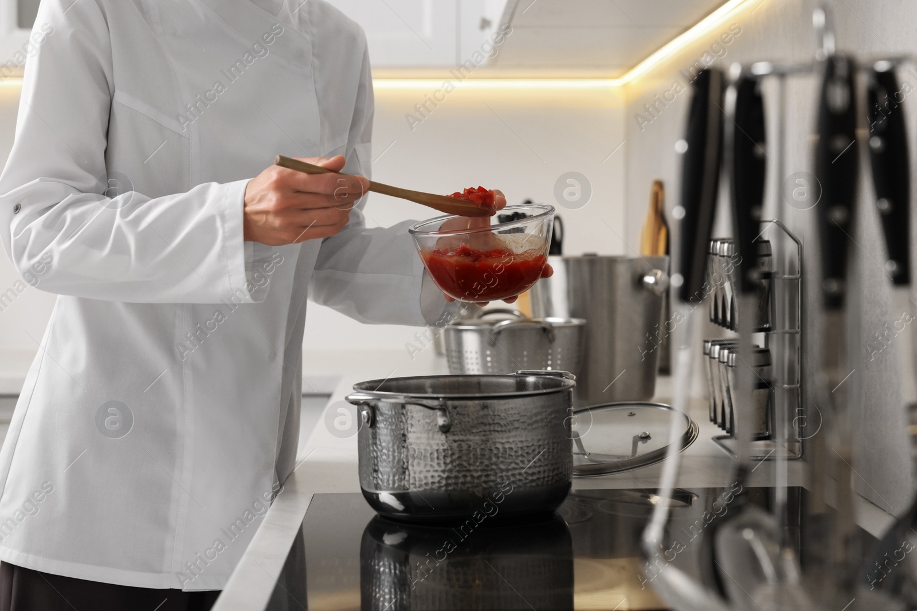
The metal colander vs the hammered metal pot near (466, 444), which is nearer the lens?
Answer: hammered metal pot
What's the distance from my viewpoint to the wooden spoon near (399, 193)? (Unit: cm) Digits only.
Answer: 137
